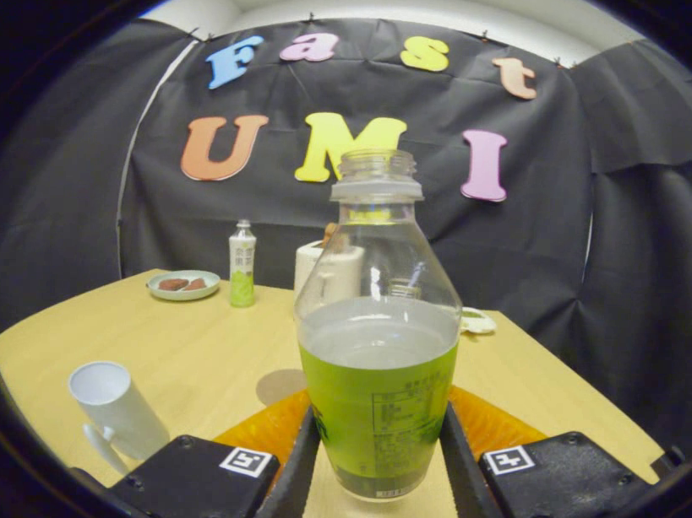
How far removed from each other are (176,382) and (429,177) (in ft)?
2.81

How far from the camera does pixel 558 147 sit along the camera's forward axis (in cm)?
67.1

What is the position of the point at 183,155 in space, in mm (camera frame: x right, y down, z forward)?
(-618, -448, 806)

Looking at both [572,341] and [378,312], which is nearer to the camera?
[378,312]

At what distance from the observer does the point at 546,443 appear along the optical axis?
0.05m

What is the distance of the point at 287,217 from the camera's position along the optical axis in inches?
32.54

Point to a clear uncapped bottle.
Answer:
[377, 348]

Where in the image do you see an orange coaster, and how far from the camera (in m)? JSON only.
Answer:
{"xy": [260, 430], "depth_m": 0.091}

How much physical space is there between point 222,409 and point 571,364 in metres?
1.06

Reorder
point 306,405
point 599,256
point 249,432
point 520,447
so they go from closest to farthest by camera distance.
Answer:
1. point 520,447
2. point 249,432
3. point 306,405
4. point 599,256

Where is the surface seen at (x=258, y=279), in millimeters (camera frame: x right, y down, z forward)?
(-285, 73, 853)

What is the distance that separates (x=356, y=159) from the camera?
0.332ft

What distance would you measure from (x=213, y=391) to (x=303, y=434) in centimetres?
27.2

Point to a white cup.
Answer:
[117, 407]

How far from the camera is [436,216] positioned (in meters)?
0.80

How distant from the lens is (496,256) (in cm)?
78.3

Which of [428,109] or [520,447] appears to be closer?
[520,447]

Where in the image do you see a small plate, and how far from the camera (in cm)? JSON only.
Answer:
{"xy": [182, 285], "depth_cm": 64.6}

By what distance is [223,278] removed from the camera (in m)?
0.85

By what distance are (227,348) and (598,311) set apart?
1.05 meters

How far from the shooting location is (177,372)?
30.8 cm

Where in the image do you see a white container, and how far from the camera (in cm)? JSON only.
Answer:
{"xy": [328, 272], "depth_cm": 10.0}

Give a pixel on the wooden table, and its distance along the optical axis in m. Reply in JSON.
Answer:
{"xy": [197, 358], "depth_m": 0.356}
